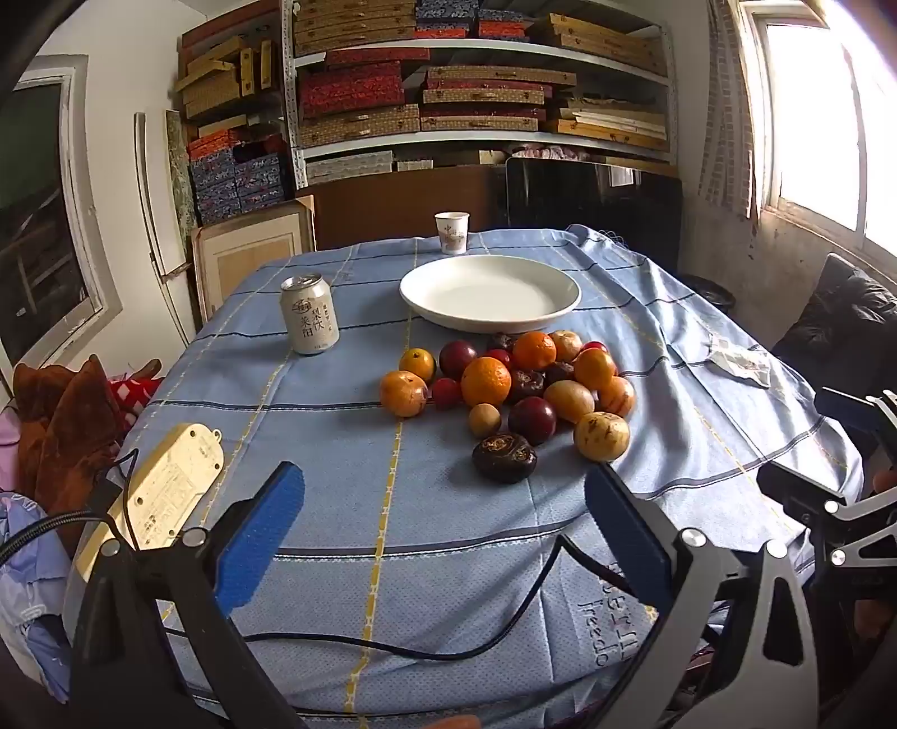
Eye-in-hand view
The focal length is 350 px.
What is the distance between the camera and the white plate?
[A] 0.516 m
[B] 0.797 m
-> A
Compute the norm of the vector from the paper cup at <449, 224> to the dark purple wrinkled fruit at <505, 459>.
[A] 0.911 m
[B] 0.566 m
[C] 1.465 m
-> B
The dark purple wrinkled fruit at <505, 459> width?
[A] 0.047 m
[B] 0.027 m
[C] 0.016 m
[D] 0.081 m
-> A
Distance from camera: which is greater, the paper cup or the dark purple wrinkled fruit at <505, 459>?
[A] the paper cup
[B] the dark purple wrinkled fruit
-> A
